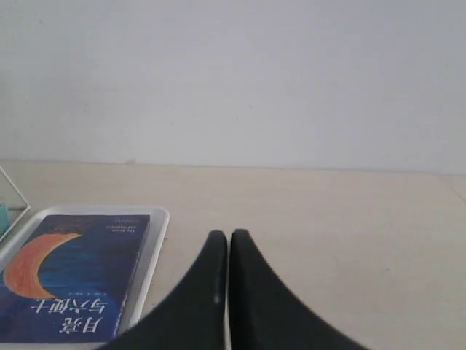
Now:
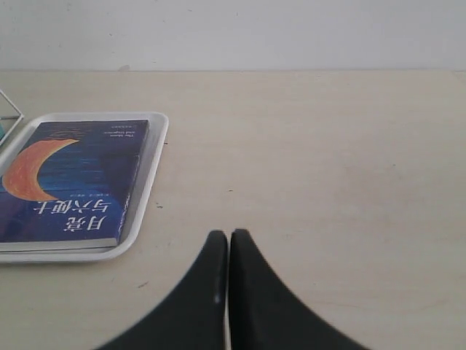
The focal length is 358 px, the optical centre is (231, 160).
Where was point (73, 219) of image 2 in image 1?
[69, 319]
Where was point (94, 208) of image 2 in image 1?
[91, 308]
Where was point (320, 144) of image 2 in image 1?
[314, 244]
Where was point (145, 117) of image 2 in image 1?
[148, 211]
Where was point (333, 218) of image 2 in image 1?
hidden
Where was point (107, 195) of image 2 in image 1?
[105, 294]
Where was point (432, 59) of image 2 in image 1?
[416, 163]
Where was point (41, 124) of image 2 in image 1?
[46, 216]
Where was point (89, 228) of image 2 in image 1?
[84, 330]
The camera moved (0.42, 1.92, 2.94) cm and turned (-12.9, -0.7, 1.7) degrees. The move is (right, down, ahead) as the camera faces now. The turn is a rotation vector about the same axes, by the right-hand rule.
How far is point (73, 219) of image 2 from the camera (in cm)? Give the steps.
Match in image 1: (69, 319)
Lens distortion: small
With the camera's turn undone = (69, 319) rotated by (12.9, 0.7, -1.7) degrees = (89, 234)
Parallax in x = 89 − 73 = 16 px
Pixels from centre = 89 − 231 = -142 px
Depth = (focal length × move right − pixels from centre × move ahead) ÷ parallax = (358 × 0.42 − (-142) × 2.94) ÷ 16 = (150.36 − (-417.48)) ÷ 16 = 567.84 ÷ 16 = 35.5 cm
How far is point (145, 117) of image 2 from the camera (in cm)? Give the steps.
Match in image 1: (148, 211)
Lens distortion: small
With the camera's turn undone = (148, 211) rotated by (12.9, 0.7, -1.7) degrees = (154, 132)
Parallax in y = 132 − 117 = 15 px
Pixels from centre = 132 − 160 = -28 px
Depth = (focal length × move down − pixels from centre × move ahead) ÷ parallax = (358 × 1.92 − (-28) × 2.94) ÷ 15 = (687.36 − (-82.32)) ÷ 15 = 769.68 ÷ 15 = 51.3 cm
